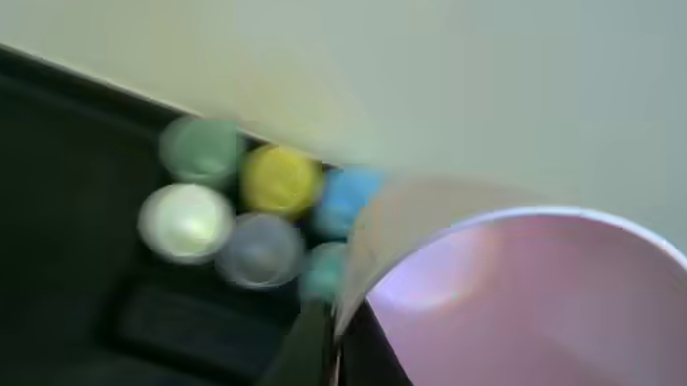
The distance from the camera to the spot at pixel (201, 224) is 42.7 cm.
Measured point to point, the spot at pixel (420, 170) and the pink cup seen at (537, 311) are 35.7 cm apart.
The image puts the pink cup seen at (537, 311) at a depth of 12.9 cm.
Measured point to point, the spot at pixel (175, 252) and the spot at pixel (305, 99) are 19.9 cm apart.
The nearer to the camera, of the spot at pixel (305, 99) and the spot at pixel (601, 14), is the spot at pixel (601, 14).
